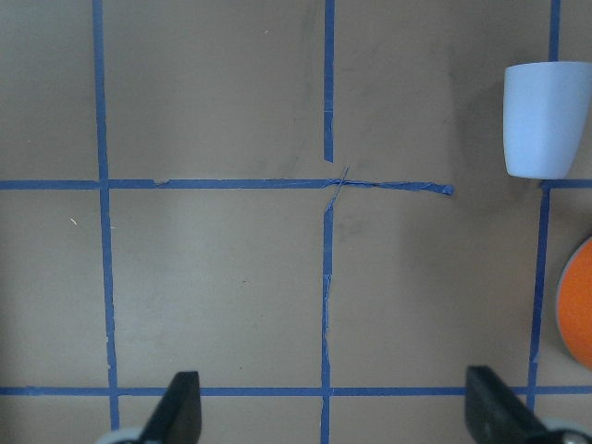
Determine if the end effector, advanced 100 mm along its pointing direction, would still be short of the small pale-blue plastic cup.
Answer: yes
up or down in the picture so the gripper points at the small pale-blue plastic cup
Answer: up
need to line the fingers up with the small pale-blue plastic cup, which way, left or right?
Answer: right
